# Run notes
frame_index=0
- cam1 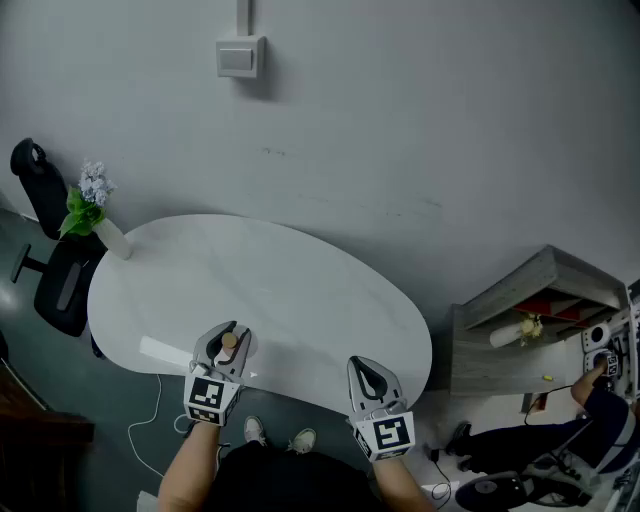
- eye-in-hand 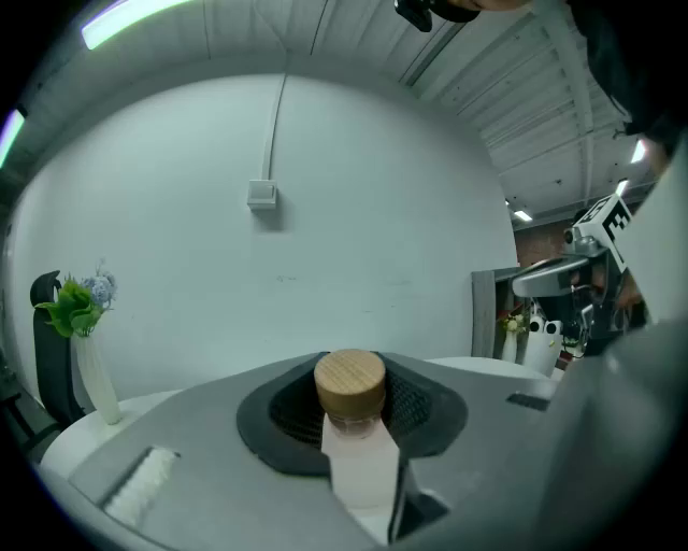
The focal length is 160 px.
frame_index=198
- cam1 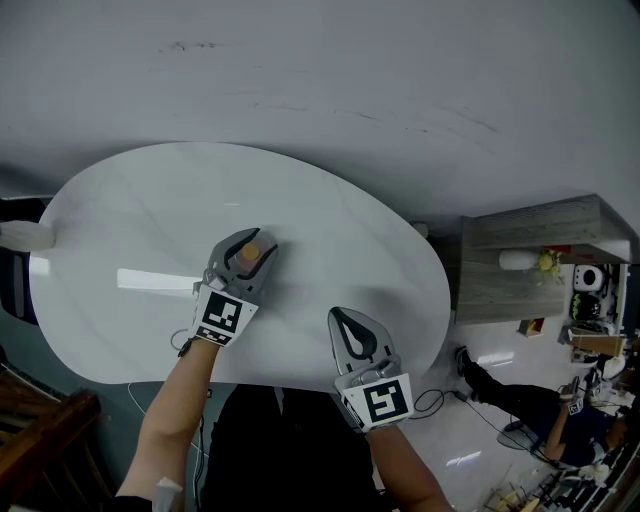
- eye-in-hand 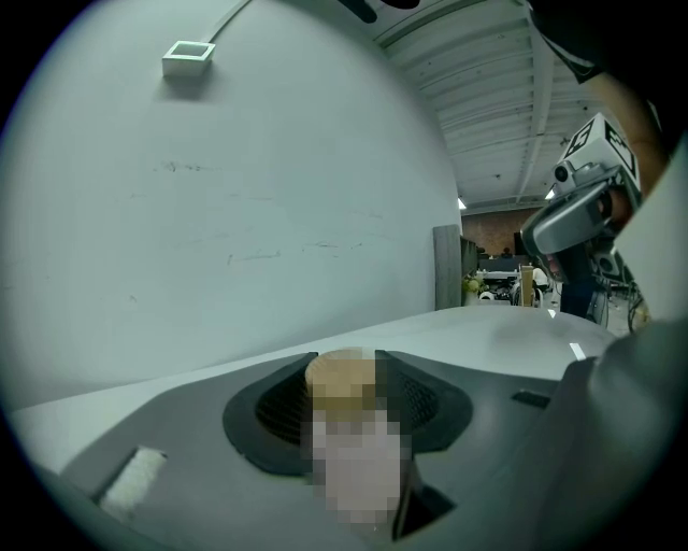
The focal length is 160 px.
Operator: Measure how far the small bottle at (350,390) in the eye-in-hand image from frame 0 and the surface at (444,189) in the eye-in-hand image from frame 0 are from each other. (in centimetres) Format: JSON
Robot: {"result_cm": 100.8}
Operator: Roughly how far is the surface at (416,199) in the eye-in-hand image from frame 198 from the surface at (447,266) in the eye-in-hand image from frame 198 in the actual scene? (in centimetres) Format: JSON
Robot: {"result_cm": 36.2}
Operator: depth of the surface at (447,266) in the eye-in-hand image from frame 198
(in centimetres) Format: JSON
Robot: {"result_cm": 73.1}
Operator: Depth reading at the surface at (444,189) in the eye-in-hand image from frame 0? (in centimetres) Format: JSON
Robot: {"result_cm": 74.2}
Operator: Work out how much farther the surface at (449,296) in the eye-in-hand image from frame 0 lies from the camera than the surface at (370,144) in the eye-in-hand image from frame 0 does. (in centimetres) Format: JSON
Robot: {"result_cm": 9.5}
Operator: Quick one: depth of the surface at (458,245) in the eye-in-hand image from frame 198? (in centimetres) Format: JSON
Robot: {"result_cm": 67.8}
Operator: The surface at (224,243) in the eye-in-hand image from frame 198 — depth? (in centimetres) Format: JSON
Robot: {"result_cm": 20.2}
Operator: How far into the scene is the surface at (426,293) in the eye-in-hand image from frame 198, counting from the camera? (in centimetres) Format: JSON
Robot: {"result_cm": 69.8}
